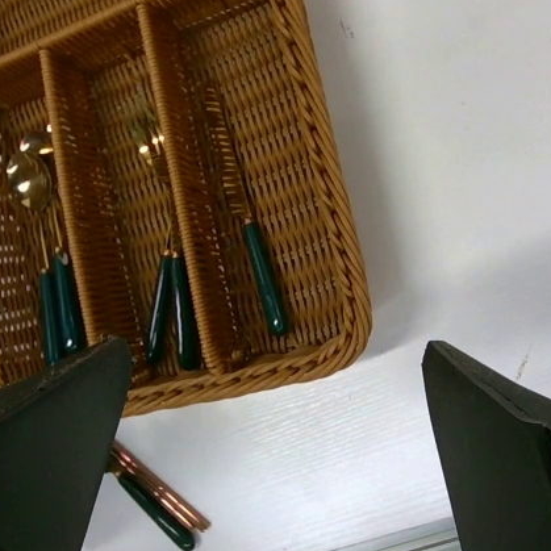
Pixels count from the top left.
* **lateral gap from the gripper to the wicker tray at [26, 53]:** 0.190 m left
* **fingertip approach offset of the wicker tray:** 0.284 m
